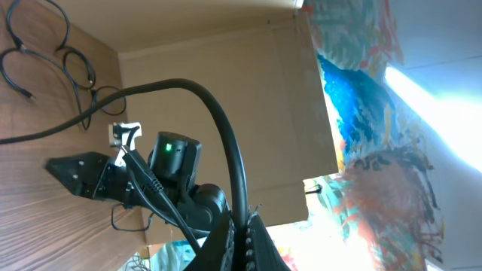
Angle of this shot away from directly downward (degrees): 85
